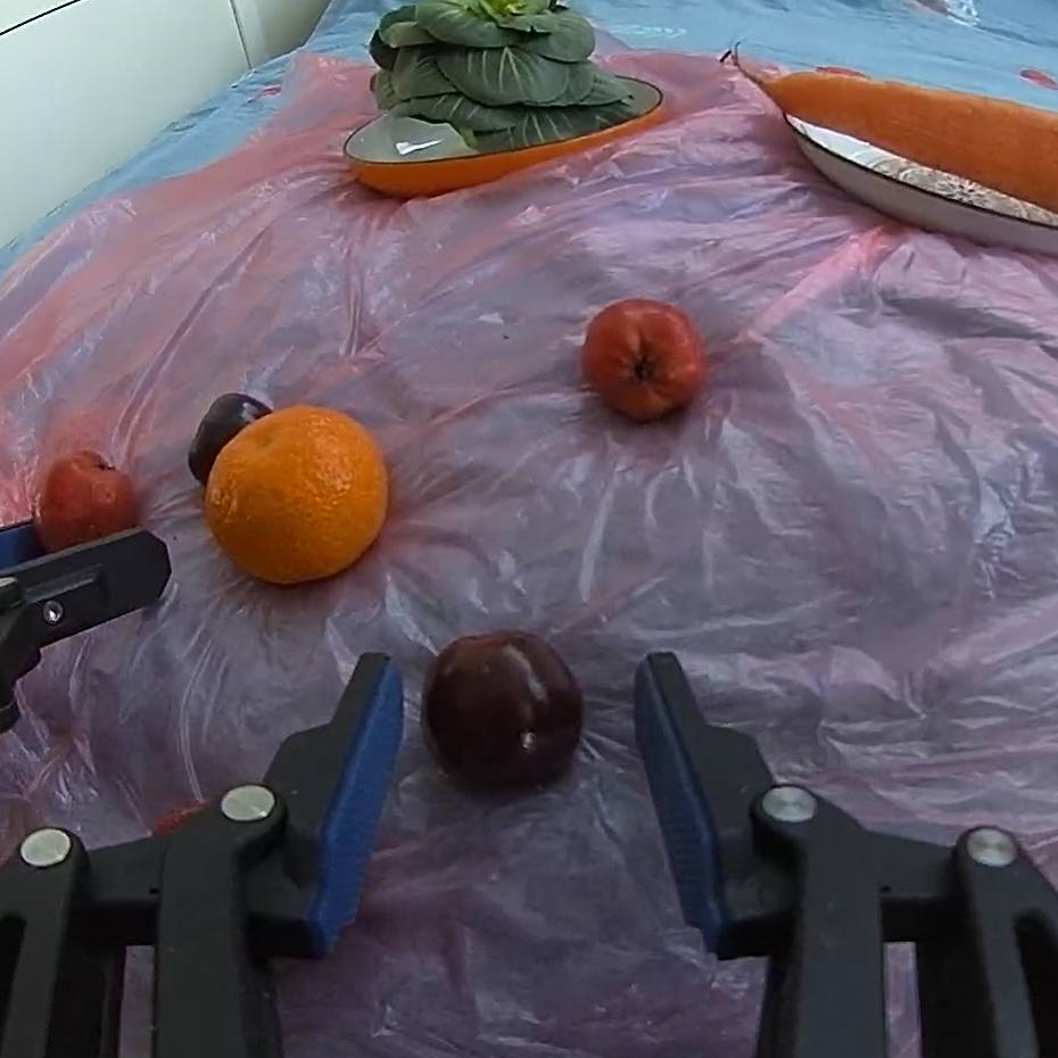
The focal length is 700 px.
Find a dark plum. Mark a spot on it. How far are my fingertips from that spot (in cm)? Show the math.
Where the fingertips would meet: pixel (522, 682), depth ≈ 12.9 cm
Dark plum: pixel (499, 710), depth ≈ 11.7 cm
Ahead = object depth - fingertip depth = 11.7 - 12.9 = -1.2 cm
Right of the fingertips ≈ -0.4 cm
Down from the fingertips ≈ 0.2 cm
Straight-line distance = √(ahead² + right² + down²) = √((-1.2)² + (-0.4)² + 0.2²) = 1.3 cm
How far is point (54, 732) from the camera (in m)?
0.14
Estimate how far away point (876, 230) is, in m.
0.22
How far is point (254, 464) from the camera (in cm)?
15.4
